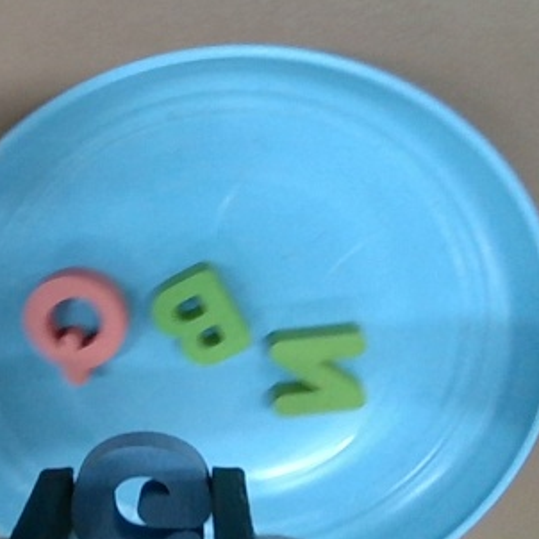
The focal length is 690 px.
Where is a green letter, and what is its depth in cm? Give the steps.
Pixel: (195, 311)
Endpoints: (173, 277), (222, 360)
Size in the image = sqrt((222 - 173)**2 + (360 - 277)**2) = 96 px
Actual size ~ 3.2 cm
Distance = focal length * actual size / size in the image = 690 * 3.2 / 96 = 23.0 cm
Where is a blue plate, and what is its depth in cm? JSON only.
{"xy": [334, 191], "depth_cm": 21.3}
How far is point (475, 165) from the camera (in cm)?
19.2
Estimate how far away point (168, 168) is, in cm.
21.1
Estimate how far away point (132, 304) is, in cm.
22.7
